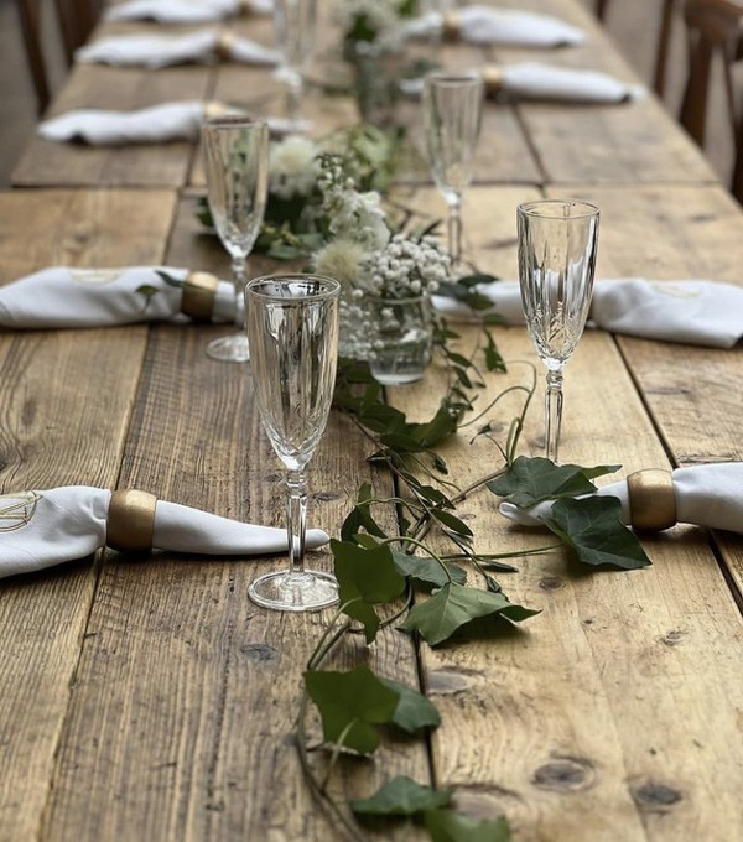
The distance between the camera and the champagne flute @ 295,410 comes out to 4.3 feet.
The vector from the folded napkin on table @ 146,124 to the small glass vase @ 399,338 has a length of 2.8 feet.
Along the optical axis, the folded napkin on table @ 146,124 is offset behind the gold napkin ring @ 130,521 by 3.4 feet.
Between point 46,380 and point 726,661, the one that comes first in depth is point 726,661.
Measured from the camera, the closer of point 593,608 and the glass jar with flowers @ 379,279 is point 593,608.
